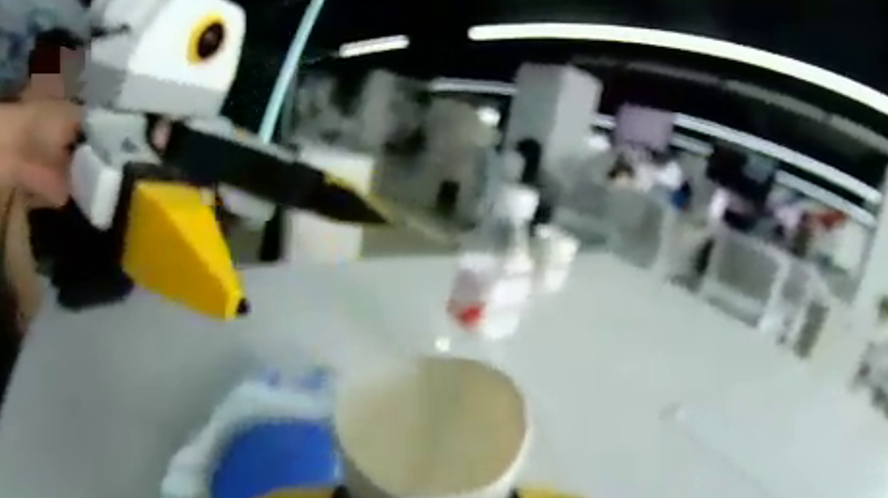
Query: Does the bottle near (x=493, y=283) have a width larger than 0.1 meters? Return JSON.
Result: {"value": false}
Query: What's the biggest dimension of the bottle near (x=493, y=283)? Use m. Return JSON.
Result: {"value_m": 0.122}
